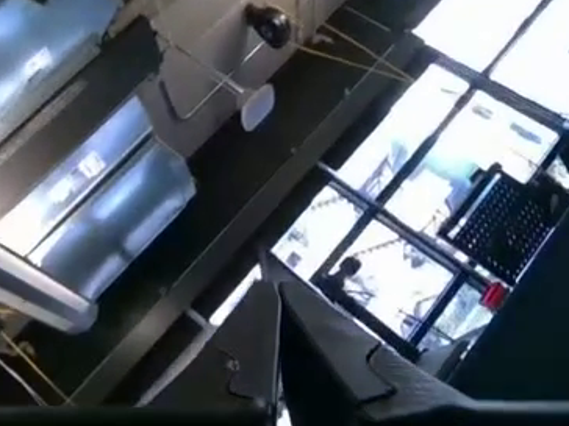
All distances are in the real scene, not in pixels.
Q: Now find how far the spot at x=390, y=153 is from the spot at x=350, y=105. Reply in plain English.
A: Roughly 0.51 metres in a straight line.
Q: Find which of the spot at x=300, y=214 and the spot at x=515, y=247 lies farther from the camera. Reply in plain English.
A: That would be the spot at x=300, y=214.
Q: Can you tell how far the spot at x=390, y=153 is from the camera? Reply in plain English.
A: 4.25 metres.
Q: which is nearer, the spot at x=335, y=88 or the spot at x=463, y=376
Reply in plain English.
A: The spot at x=463, y=376 is nearer the lens.
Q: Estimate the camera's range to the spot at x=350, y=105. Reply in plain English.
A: Depth: 4.26 metres.
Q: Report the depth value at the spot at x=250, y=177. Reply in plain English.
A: Roughly 4.00 metres from the viewpoint.
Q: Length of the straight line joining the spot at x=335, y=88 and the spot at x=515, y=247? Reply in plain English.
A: Estimated: 2.29 metres.
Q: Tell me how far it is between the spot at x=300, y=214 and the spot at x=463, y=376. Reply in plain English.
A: It comes to 3.85 metres.
